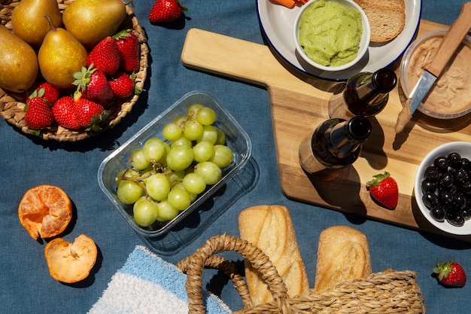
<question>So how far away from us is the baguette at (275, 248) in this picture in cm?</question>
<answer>85.5 cm.</answer>
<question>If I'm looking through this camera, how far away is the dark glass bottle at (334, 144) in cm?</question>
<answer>79.9 cm.</answer>
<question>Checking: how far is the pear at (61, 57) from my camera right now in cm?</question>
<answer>80.2 cm.</answer>
